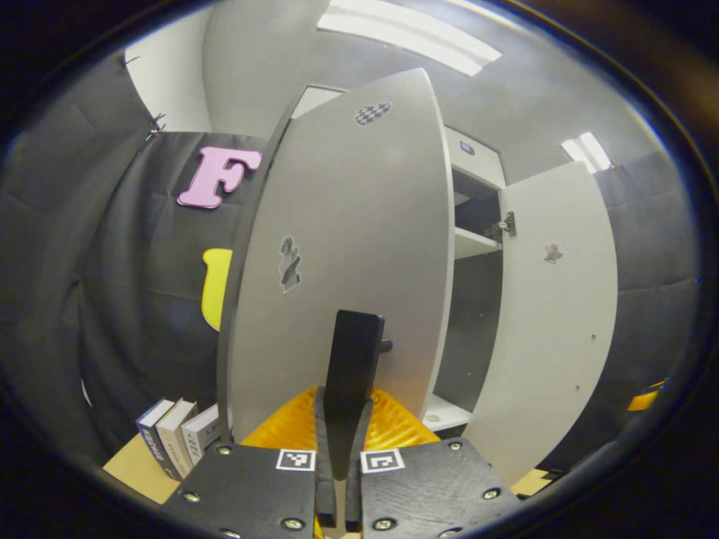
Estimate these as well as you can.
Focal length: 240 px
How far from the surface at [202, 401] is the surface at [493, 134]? about 56.8 cm
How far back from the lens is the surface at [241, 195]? about 17.1 cm
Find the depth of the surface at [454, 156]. about 10.4 cm
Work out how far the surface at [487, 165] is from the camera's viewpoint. about 11.5 cm
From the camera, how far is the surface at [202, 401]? about 13.3 cm
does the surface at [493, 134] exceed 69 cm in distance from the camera no
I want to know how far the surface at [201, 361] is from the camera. about 14.1 cm
